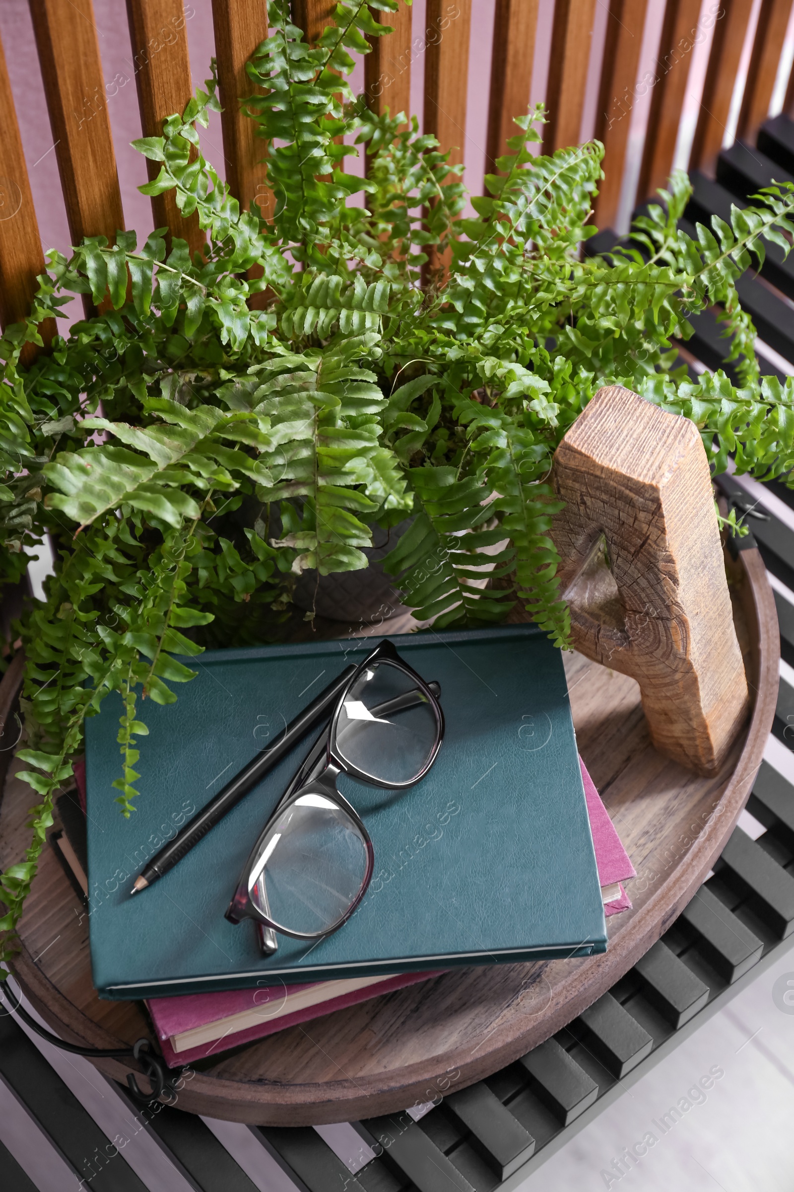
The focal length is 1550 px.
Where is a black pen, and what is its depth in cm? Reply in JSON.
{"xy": [242, 784], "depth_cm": 63.0}
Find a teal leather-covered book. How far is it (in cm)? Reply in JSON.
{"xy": [425, 836], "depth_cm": 62.8}
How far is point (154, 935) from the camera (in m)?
0.60
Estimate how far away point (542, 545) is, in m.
0.61
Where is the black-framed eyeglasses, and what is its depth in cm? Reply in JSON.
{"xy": [324, 820], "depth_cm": 62.6}
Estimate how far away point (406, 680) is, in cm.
65.6
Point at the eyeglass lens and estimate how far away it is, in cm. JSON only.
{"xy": [308, 867], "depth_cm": 61.6}
